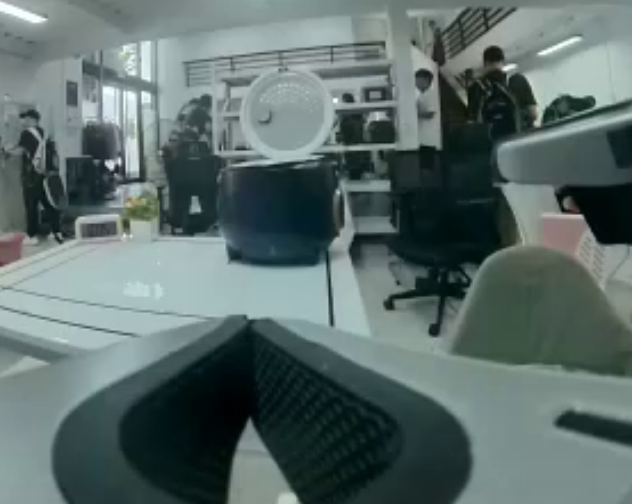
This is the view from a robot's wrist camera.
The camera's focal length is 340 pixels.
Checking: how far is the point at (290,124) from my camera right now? Roughly 90.4 cm from the viewpoint.
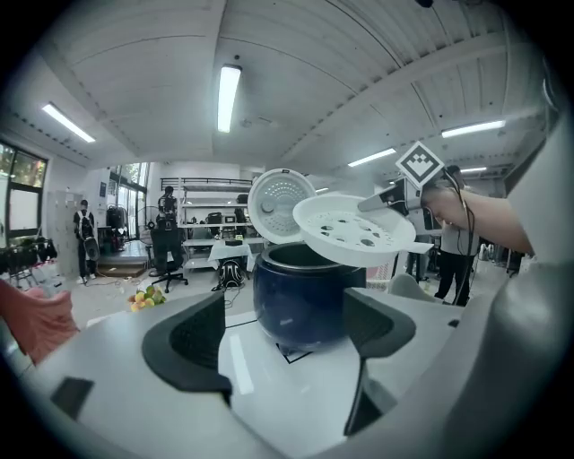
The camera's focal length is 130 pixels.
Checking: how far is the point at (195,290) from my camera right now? Roughly 177.6 cm from the viewpoint.
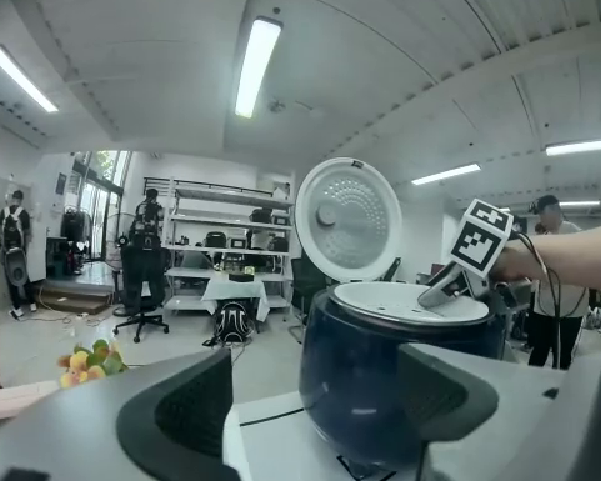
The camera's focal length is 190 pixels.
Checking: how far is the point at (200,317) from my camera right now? Roughly 239.8 cm from the viewpoint.
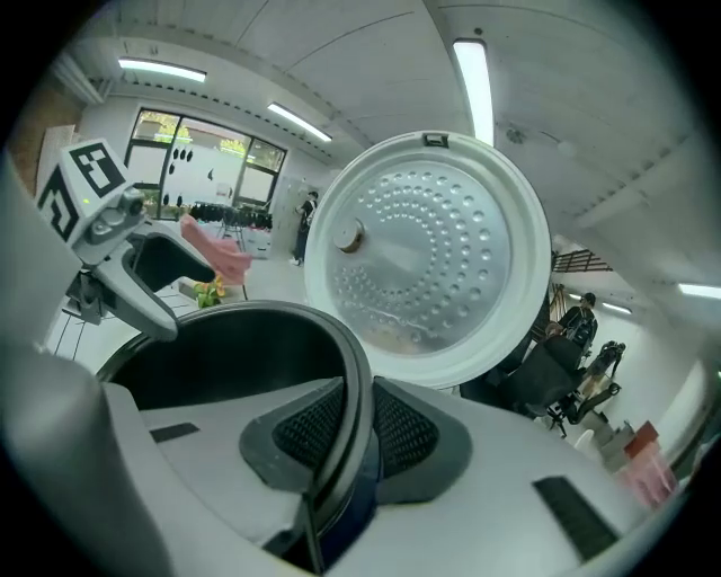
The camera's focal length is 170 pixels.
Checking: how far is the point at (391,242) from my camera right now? Roughly 17.1 cm from the viewpoint.
